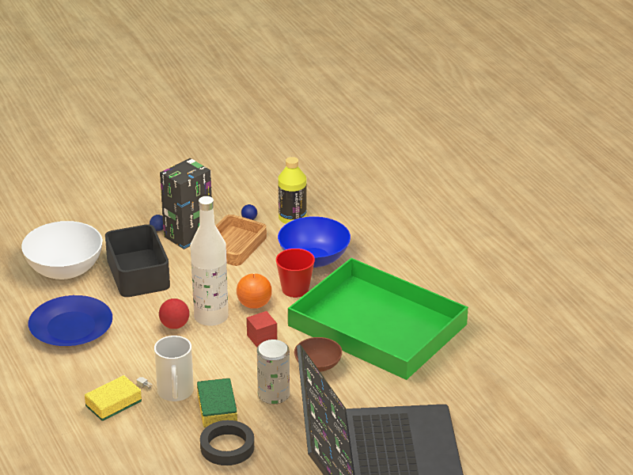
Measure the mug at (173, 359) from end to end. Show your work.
Actual size ≈ 13.8 cm
Edges: (172, 335), (175, 400)
Size in the image = √((175 − 172)² + (400 − 335)²) = 65 px
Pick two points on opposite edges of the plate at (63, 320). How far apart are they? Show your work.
Actual size ≈ 18.0 cm
Edges: (28, 320), (111, 320)
Size in the image = 111 − 28 = 83 px
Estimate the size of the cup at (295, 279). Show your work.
Actual size ≈ 11.0 cm
Edges: (295, 248), (295, 297)
Size in the image = 297 − 248 = 49 px
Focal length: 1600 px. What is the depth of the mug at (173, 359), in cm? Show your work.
Depth = focal length × actual size ÷ size in the image = 1600 × 13.8 ÷ 65 = 339.7 cm
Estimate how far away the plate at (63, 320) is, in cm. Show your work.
Depth = focal length × actual size ÷ size in the image = 1600 × 18.0 ÷ 83 = 347.0 cm
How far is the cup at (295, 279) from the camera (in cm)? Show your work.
Depth = focal length × actual size ÷ size in the image = 1600 × 11.0 ÷ 49 = 359.2 cm
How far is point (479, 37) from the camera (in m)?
4.614
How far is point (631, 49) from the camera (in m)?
4.555
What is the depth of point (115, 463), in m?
3.123
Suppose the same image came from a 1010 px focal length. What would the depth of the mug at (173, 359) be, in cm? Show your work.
Depth = focal length × actual size ÷ size in the image = 1010 × 13.8 ÷ 65 = 214.4 cm
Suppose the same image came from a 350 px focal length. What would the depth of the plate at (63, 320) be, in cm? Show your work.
Depth = focal length × actual size ÷ size in the image = 350 × 18.0 ÷ 83 = 75.9 cm
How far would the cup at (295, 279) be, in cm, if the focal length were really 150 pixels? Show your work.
Depth = focal length × actual size ÷ size in the image = 150 × 11.0 ÷ 49 = 33.7 cm
